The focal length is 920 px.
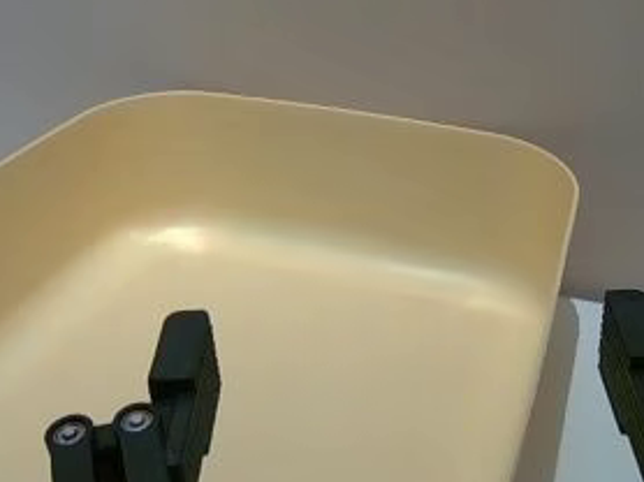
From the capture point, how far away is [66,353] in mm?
425

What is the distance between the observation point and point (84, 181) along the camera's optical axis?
45.8cm

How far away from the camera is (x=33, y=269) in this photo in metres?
0.44

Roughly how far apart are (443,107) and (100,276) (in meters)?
0.19

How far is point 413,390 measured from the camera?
1.306 ft

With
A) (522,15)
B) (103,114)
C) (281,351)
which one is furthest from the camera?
(103,114)

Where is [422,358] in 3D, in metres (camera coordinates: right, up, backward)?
(0.046, -0.052, -0.414)

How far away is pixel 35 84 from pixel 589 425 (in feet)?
1.12

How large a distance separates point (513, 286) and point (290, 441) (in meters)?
0.13

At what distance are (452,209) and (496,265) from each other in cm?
3.4

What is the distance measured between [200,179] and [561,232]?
0.20 metres

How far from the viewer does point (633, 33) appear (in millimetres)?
378

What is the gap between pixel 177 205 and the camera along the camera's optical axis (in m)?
0.49

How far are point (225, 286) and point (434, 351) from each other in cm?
11.2

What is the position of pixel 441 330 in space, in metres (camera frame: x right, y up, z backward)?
(0.056, -0.041, -0.428)

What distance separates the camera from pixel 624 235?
1.415 ft

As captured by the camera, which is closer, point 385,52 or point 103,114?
point 385,52

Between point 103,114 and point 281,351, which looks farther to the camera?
point 103,114

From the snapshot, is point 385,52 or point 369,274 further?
point 369,274

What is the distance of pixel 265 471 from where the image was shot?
366mm

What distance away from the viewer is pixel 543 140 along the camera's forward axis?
420mm

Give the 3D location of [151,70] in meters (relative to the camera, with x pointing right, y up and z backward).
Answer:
(-0.089, 0.090, -0.480)

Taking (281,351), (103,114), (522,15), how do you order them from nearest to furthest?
(522,15), (281,351), (103,114)
